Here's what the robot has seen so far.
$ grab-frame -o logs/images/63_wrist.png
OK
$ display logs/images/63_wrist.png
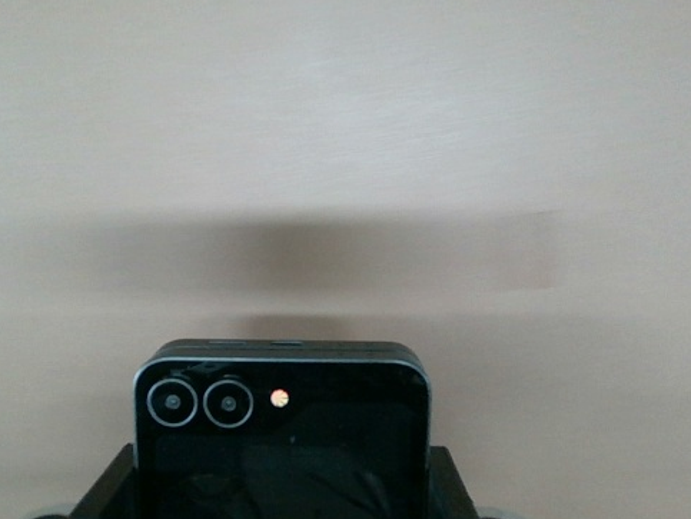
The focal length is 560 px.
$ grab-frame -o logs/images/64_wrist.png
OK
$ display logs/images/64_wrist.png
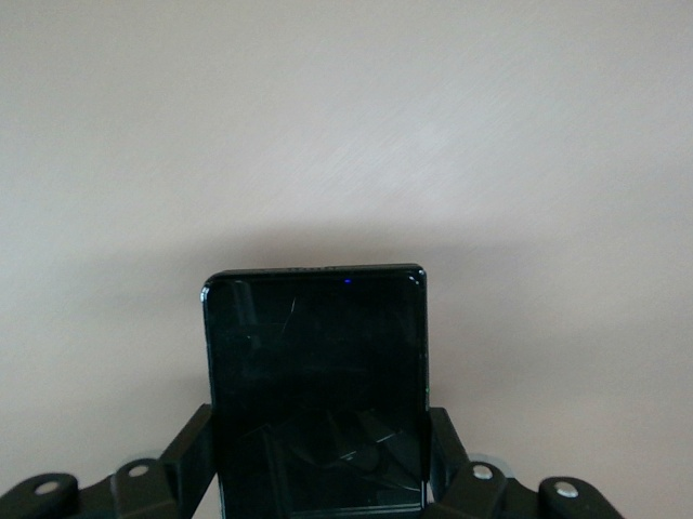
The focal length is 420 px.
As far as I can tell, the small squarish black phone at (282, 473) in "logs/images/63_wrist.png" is 5.1 inches from the camera.
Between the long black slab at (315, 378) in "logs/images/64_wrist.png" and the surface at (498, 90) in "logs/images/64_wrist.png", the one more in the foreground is the long black slab at (315, 378) in "logs/images/64_wrist.png".
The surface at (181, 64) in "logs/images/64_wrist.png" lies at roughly 7.2 inches from the camera.
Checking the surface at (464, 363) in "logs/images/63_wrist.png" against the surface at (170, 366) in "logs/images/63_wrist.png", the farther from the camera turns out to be the surface at (464, 363) in "logs/images/63_wrist.png".
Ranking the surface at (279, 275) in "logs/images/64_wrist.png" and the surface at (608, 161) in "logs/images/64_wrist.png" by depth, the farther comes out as the surface at (608, 161) in "logs/images/64_wrist.png".
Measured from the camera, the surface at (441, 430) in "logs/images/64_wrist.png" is 5.2 inches away.
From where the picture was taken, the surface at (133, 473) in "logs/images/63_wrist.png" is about 5.3 inches away.
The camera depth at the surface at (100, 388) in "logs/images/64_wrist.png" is 7.9 inches.
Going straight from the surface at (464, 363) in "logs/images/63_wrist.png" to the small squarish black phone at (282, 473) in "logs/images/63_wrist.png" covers 4.3 inches.
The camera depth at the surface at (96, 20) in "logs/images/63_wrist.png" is 7.8 inches.
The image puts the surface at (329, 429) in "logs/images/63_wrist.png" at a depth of 5.1 inches.
